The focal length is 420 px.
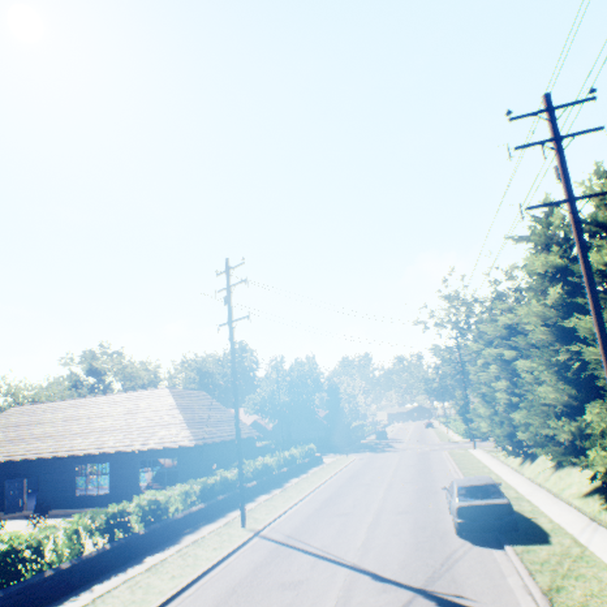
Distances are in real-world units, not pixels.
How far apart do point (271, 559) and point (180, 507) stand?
8763mm

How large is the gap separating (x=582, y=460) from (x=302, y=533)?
393 inches

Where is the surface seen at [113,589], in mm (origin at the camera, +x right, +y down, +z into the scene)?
(-5357, 8134, 10908)

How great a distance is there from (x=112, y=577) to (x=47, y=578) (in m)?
1.96

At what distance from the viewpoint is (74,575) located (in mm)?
11406

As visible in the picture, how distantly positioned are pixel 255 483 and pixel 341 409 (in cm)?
3763

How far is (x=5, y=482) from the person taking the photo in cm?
2641

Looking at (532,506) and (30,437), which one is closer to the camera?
(532,506)

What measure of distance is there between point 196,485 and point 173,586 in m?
9.92

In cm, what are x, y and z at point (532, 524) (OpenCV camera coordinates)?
(784, 767, 1375)

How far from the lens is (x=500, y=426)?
90.2 feet

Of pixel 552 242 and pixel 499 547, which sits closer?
pixel 499 547

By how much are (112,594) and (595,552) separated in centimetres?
1313

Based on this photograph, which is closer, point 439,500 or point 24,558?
point 24,558

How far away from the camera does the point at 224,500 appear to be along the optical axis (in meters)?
20.8

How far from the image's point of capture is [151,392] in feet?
103

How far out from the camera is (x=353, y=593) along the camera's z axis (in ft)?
31.6

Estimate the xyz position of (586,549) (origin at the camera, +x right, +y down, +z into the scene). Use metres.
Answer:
(7.83, 6.86, 11.04)

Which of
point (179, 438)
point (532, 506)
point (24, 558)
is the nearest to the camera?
point (24, 558)

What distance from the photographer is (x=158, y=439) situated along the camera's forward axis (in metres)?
25.7

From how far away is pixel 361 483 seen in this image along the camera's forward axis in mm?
25765

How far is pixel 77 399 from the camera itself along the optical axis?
33.5m

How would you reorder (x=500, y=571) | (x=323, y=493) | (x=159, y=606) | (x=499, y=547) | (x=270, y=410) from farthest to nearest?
(x=270, y=410), (x=323, y=493), (x=499, y=547), (x=500, y=571), (x=159, y=606)
